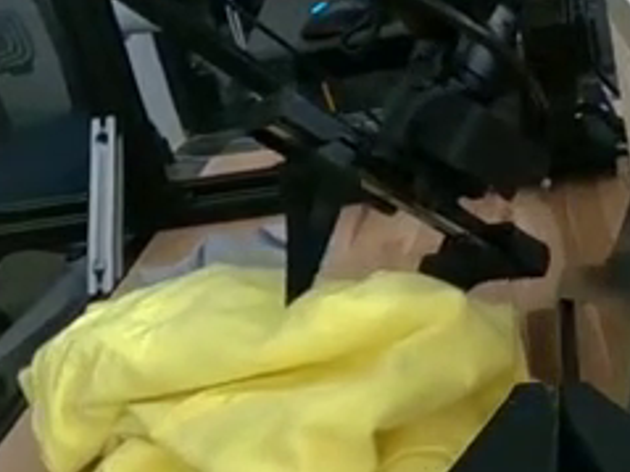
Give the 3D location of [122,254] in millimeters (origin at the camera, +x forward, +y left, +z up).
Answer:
(751, 153, -16)

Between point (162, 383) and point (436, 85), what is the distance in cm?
21.2

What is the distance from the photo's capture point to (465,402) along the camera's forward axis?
15.64 inches

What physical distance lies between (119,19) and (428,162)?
403 mm

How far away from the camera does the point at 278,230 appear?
0.750 meters

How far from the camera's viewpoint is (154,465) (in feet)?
1.475

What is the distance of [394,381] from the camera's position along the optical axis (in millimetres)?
378

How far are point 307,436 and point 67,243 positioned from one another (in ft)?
1.746

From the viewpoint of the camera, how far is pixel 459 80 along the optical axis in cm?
41.8

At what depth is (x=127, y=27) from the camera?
754 millimetres

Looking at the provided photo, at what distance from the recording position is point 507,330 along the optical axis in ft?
1.322

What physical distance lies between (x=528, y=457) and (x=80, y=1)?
689 millimetres

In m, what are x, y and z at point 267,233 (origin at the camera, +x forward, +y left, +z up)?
(0.747, 0.036, 0.002)

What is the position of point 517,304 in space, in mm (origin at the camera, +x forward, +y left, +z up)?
(552, -135, -45)

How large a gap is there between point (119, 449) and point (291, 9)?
3.089 feet

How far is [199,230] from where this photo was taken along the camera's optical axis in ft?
2.635

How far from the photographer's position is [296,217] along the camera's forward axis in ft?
1.470

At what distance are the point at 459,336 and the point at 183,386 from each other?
0.508ft
